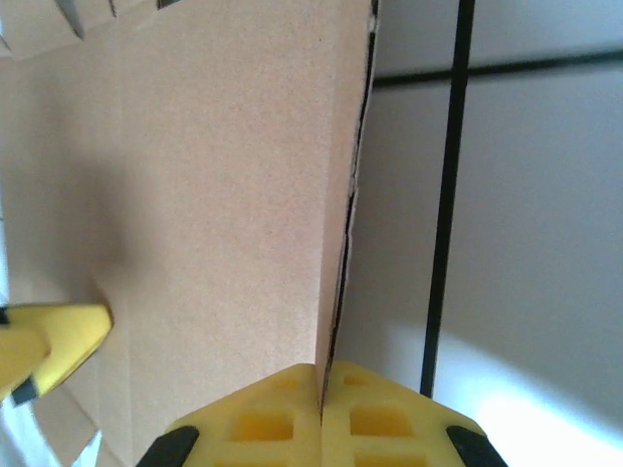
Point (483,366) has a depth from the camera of 0.100 m.
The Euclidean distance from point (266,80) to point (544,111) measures 0.090 m.
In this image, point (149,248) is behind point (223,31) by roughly 0.057 m.
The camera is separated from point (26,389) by 0.232 m.
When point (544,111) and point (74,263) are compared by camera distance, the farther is point (74,263).
